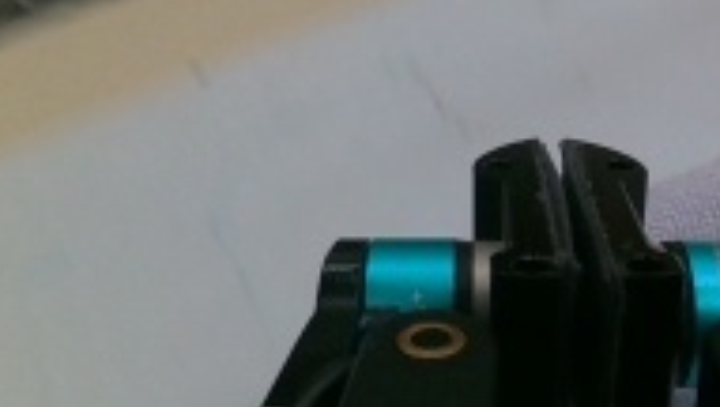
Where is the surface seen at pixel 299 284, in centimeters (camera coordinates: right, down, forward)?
(-1.4, 2.0, 21.1)

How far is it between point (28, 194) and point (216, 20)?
0.08m

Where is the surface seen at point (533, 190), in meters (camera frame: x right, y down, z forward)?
(0.021, -0.002, 0.098)

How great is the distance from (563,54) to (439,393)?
19.1 cm

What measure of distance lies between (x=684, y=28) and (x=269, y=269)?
14.1 centimetres

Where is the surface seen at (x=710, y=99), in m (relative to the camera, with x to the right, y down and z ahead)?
(0.099, -0.029, 0.219)

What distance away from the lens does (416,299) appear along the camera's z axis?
0.09 meters

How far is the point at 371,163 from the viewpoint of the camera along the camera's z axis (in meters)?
0.23

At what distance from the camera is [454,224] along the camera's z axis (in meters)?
0.21

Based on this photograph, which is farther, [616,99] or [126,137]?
[126,137]

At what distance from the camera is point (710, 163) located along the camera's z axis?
0.679 feet

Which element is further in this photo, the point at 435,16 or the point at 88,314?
the point at 435,16

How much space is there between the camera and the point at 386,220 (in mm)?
217

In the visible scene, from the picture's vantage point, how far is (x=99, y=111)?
0.853 feet

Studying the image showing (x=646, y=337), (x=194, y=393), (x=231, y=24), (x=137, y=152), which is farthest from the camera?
(x=231, y=24)

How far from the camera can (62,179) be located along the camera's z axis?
246 millimetres

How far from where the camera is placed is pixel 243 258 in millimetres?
219

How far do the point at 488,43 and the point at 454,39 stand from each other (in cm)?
1.1

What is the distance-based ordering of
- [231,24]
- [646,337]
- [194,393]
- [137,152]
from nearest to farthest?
[646,337], [194,393], [137,152], [231,24]

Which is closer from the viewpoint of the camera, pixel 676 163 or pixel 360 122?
pixel 676 163

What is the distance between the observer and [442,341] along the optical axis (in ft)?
0.24

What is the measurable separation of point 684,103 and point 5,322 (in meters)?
0.19
